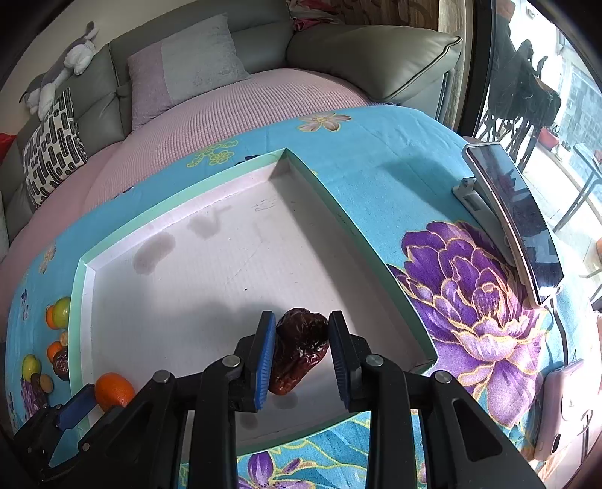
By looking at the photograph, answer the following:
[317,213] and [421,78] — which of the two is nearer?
[317,213]

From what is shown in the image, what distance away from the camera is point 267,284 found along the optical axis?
17.1 centimetres

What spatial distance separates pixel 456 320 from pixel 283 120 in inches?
13.78

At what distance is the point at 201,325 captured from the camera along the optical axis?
0.521ft

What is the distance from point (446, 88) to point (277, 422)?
675 mm

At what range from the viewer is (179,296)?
0.175 m

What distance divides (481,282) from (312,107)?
39.0 centimetres

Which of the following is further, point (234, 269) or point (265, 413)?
point (234, 269)

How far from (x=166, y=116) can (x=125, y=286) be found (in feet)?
1.733

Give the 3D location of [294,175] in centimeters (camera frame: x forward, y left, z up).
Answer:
(22.6, 0.6, 8.5)

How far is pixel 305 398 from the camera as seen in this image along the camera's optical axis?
0.411 ft

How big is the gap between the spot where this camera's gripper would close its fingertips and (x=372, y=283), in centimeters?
5.9

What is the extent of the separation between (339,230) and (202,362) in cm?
14.4

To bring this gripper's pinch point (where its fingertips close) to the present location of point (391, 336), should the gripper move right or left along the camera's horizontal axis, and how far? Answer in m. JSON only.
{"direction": "right", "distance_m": 0.059}

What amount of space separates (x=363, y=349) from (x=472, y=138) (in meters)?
0.852

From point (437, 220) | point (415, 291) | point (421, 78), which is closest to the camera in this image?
point (415, 291)

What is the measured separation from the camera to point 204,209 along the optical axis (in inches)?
8.94

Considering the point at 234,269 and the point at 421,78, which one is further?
the point at 421,78

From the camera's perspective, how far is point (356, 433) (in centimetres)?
11.0

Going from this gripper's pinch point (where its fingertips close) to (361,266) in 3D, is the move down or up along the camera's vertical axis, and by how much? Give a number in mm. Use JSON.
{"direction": "up", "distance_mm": 31}

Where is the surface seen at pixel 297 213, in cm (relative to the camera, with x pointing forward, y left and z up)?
(20.4, 0.3, 4.1)

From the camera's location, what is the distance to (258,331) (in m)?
0.098

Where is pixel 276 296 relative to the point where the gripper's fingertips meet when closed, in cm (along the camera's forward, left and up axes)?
(3.5, 1.8, 0.9)

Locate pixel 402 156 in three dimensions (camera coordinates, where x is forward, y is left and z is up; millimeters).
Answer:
(232, -120, 120)

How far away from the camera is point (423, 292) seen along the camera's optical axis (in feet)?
0.483

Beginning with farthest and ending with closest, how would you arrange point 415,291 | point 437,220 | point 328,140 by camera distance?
point 328,140 → point 437,220 → point 415,291

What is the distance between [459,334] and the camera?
128mm
